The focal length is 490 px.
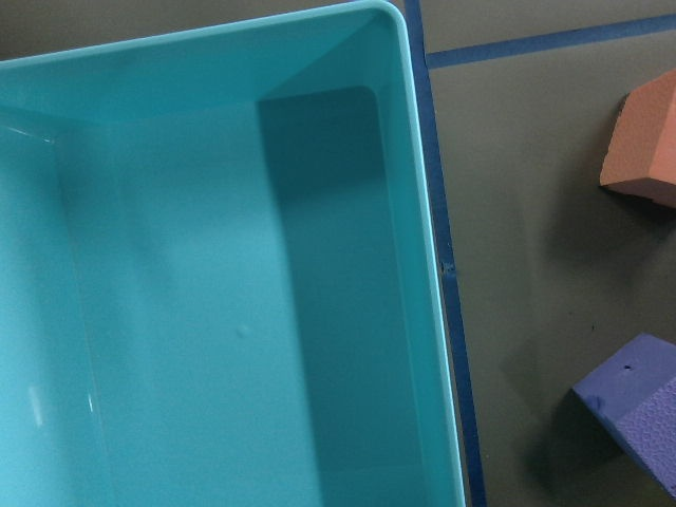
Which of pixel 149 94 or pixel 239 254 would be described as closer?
pixel 149 94

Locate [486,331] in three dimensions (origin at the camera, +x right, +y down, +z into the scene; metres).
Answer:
(0.100, 0.051, 0.331)

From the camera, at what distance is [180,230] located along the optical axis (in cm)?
33.5

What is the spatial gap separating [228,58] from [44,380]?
22.8 cm

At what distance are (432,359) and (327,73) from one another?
6.86 inches

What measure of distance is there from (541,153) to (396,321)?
145 millimetres

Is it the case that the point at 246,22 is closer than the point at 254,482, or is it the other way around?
the point at 246,22

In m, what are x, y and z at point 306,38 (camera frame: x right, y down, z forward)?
(-0.015, -0.106, 0.239)

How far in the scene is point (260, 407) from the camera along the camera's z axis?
1.123 feet

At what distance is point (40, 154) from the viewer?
1.050ft

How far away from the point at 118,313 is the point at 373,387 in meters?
0.184

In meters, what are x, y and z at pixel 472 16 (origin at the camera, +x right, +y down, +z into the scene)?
(0.087, -0.154, 0.315)

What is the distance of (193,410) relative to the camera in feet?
1.132

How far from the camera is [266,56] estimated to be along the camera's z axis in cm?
25.4

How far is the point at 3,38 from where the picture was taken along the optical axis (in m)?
0.334

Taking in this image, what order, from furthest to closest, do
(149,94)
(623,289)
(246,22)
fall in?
(623,289), (149,94), (246,22)

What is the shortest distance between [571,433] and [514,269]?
0.393ft

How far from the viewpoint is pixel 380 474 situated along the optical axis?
0.342 meters

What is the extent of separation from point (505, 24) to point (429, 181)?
4.33 inches

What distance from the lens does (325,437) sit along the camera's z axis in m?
0.342

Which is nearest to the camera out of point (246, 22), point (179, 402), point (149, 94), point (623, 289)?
point (246, 22)

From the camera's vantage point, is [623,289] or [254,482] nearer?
[623,289]

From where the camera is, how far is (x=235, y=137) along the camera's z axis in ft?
1.074
